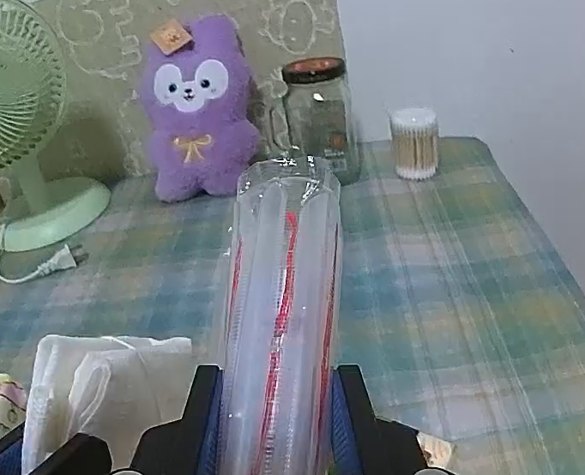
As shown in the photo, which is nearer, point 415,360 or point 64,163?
point 415,360

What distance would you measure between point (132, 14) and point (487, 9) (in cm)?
45.9

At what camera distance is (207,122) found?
59.5cm

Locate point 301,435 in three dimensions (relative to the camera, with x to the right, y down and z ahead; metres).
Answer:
(0.002, 0.042, 0.108)

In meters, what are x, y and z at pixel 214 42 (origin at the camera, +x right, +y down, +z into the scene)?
(-0.092, -0.236, 0.604)

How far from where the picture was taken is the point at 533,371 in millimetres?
333

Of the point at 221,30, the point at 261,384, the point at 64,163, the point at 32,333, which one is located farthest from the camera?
the point at 64,163

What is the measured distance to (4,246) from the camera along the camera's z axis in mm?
604

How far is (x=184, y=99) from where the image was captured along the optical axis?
0.59 m

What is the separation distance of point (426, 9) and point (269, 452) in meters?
0.63

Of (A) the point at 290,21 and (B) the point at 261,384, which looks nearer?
(B) the point at 261,384

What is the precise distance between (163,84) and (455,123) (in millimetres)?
388

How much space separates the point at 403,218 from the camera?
0.53 meters

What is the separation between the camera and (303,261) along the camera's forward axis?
122 mm

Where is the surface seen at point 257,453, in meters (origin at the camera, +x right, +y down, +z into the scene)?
(-0.007, 0.047, 0.108)

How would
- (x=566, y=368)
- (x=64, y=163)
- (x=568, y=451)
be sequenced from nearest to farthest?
(x=568, y=451), (x=566, y=368), (x=64, y=163)

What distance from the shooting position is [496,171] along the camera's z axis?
594 mm

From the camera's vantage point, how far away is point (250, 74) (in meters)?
0.62

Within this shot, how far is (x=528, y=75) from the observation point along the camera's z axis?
25.63 inches

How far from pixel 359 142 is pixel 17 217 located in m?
0.47

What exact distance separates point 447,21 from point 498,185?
0.23 m

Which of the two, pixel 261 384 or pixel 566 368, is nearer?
pixel 261 384

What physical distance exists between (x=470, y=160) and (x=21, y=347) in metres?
0.54
